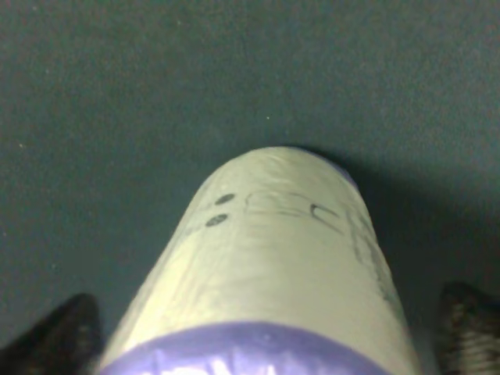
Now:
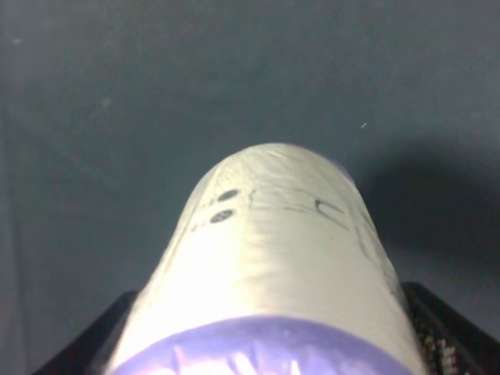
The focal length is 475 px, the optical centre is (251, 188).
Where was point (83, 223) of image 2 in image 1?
out of view
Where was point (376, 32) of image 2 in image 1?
[302, 112]
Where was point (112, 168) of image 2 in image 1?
out of view
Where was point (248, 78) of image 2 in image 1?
[130, 168]
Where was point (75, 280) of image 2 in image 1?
out of view
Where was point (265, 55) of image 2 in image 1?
[150, 139]
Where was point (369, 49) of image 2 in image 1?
[294, 134]
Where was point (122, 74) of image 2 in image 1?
out of view
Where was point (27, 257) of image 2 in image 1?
out of view
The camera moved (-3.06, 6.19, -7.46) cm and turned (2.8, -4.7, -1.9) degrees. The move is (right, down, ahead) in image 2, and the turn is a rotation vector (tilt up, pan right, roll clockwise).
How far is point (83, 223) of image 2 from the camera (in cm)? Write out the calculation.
Same point in image 1: out of view, so can't triangulate
Estimated depth ≈ 32.0 cm
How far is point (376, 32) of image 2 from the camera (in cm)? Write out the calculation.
Same point in image 1: (302, 112)
Lens distortion: small
With the camera's turn undone = (302, 112) rotated by (-2.8, 4.7, 1.9) degrees = (344, 137)
Shift in y = 137 - 32 = 105 px
Pixels from centre = 137 - 188 = -51 px
Depth = (focal length · move down - pixels from centre · move ahead) / shift = (475 · 6.19 - (-51) · (-7.46)) / 105 = (2940.25 - 380.46) / 105 = 2559.79 / 105 = 24.4 cm
